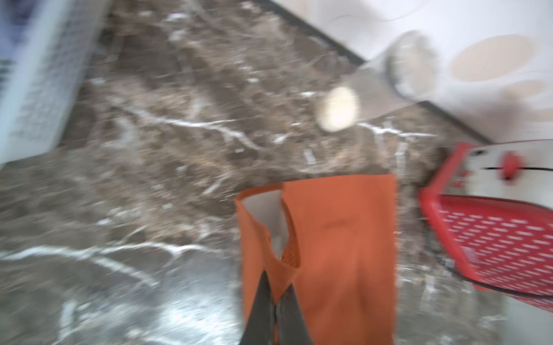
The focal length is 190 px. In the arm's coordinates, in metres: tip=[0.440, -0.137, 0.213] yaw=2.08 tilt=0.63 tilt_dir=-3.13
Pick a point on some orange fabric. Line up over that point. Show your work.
Orange fabric: at (338, 256)
Going straight down, the gripper lands at: (228, 219)
Gap right in the picture ~ 0.187 m
Gap up in the picture ~ -0.068 m
Picture right, in the arm's axes = (cos(yaw), sin(yaw)) = (cos(2.08), sin(2.08)) = (-0.487, 0.873)
Picture up, in the arm's axes = (-sin(yaw), cos(yaw)) = (-0.873, -0.487)
Move = gap right * picture right + gap up * picture up = 0.187 * (-0.487, 0.873) + (-0.068) * (-0.873, -0.487) = (-0.032, 0.196) m
Goal = tip + move = (0.440, -0.137) + (-0.032, 0.196) = (0.408, 0.059) m
Length of the move = sqrt((-0.032)**2 + 0.196**2) = 0.199 m
Lined up before the move (within 0.02 m)? 0.199 >= 0.02, so no
